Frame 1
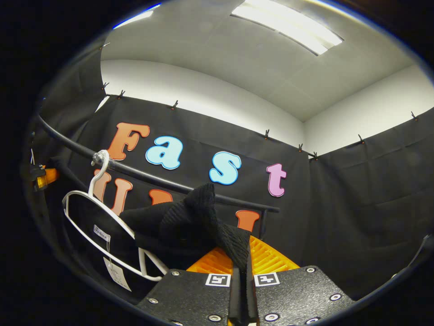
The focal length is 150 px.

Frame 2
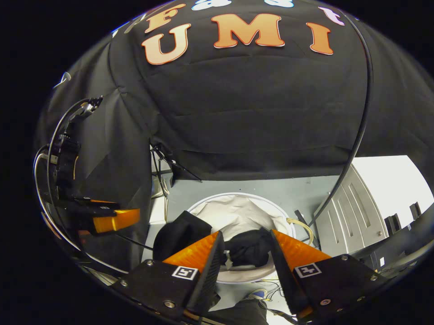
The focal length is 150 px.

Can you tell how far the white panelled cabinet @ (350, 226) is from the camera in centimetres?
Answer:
About 31.9cm
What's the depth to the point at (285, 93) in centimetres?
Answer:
About 61.5cm
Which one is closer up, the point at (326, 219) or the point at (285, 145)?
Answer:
The point at (326, 219)
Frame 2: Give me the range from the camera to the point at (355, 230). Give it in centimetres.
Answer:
About 27.6cm
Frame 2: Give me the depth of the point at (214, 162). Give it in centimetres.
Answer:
About 106.9cm
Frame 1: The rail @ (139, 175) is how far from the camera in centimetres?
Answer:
About 22.9cm
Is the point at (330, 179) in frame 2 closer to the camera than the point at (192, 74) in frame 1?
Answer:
Yes
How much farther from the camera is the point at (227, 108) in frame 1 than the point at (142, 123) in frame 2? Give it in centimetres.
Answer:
105.8cm
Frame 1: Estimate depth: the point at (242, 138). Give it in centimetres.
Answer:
About 112.3cm
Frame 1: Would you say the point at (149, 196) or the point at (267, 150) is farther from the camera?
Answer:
The point at (267, 150)
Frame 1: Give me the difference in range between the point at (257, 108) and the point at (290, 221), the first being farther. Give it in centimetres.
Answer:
About 114.9cm
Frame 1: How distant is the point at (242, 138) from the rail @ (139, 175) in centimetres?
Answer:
About 98.7cm
